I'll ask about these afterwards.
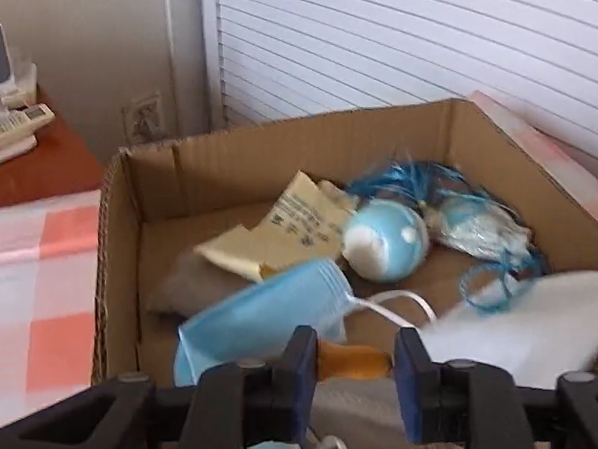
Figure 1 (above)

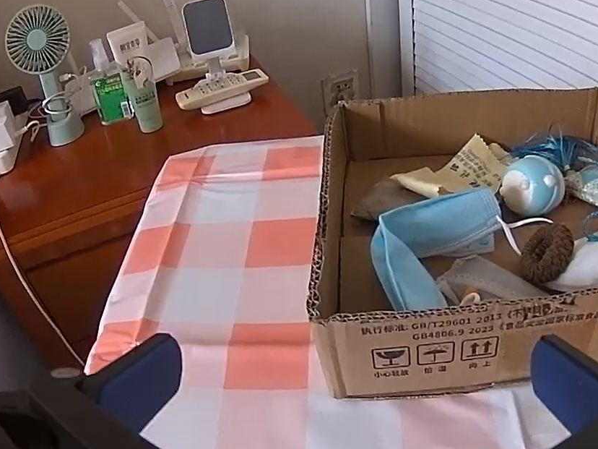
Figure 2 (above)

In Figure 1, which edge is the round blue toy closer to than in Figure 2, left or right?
left
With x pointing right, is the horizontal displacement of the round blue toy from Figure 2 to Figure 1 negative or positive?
negative
